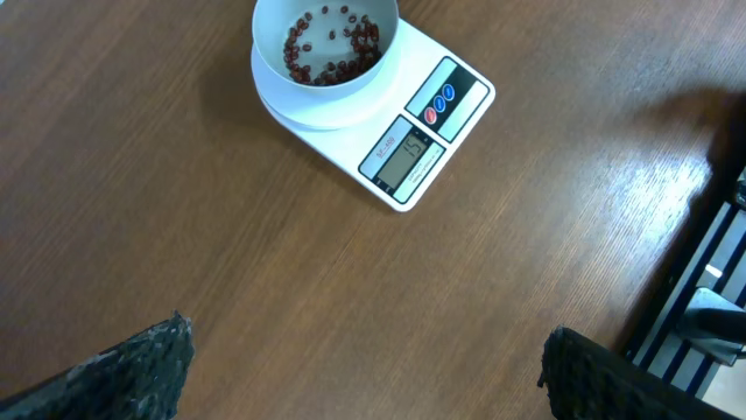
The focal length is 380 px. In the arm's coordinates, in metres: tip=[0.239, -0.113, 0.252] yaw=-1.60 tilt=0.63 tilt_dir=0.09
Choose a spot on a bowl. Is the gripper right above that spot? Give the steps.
Bowl: at (271, 35)
Spot straight below the gripper: (396, 293)
Gap right in the picture ≈ -0.108 m
Gap up in the picture ≈ 0.223 m
Picture right, in the arm's axes = (cos(yaw), sin(yaw)) = (cos(-1.60), sin(-1.60)) = (-0.029, -1.000)
Picture up, in the arm's axes = (-sin(yaw), cos(yaw)) = (1.000, -0.029)
Move = gap right * picture right + gap up * picture up = -0.108 * (-0.029, -1.000) + 0.223 * (1.000, -0.029) = (0.226, 0.102) m
Goal = tip + move = (0.239, -0.113) + (0.226, 0.102) = (0.465, -0.011) m
Distance to move = sqrt(0.226^2 + 0.102^2) = 0.248 m
Lined up (within 0.02 m)? 0.248 >= 0.02, so no
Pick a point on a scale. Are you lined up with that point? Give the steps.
Scale: at (389, 132)
Spot straight below the gripper: (396, 293)
Gap right in the picture ≈ -0.004 m
Gap up in the picture ≈ 0.149 m
Picture right, in the arm's axes = (cos(yaw), sin(yaw)) = (cos(-1.60), sin(-1.60)) = (-0.029, -1.000)
Picture up, in the arm's axes = (-sin(yaw), cos(yaw)) = (1.000, -0.029)
Move = gap right * picture right + gap up * picture up = -0.004 * (-0.029, -1.000) + 0.149 * (1.000, -0.029) = (0.149, 0.000) m
Goal = tip + move = (0.239, -0.113) + (0.149, 0.000) = (0.388, -0.113) m
Distance to move = sqrt(0.149^2 + 0.000^2) = 0.149 m
Lined up (within 0.02 m)? 0.149 >= 0.02, so no
